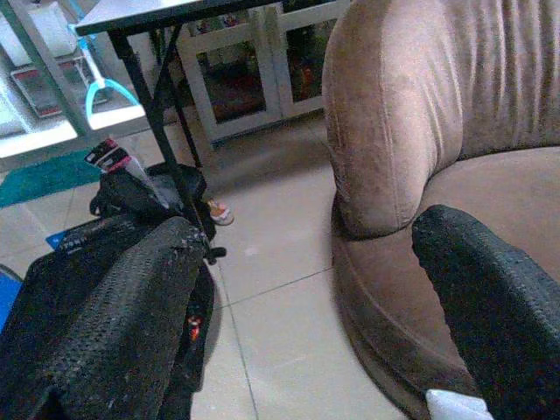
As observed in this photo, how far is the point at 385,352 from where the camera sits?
0.606m

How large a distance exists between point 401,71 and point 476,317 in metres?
0.554

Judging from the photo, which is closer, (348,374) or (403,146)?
(403,146)

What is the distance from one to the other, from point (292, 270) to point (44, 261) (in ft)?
2.332

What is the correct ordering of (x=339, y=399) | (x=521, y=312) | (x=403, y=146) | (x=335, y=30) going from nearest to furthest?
(x=521, y=312) → (x=403, y=146) → (x=335, y=30) → (x=339, y=399)

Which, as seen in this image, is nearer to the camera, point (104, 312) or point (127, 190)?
point (104, 312)

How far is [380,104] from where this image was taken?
1.714ft

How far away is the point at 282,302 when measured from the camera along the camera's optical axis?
1026 millimetres

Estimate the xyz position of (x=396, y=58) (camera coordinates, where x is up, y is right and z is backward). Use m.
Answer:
(0.238, 0.180, -0.554)

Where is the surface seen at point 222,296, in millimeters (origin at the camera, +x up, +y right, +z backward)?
(-259, -178, -1077)

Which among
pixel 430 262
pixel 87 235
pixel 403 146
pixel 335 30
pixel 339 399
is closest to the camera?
pixel 430 262

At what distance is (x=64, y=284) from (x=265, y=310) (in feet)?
1.740

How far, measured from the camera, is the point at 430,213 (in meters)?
0.097

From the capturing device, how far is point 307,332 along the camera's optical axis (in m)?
0.945

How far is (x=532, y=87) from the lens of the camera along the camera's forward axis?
0.687 m

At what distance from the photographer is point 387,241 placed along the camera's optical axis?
0.621 metres

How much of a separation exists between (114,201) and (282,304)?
1.845ft

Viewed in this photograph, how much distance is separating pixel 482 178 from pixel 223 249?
0.797 m

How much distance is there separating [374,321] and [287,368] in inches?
15.25

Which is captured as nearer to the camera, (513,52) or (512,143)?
(513,52)

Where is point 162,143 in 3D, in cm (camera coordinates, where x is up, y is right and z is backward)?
(16.8, -29.6, -88.6)

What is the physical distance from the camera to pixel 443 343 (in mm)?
491

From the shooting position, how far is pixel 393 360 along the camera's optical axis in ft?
1.953
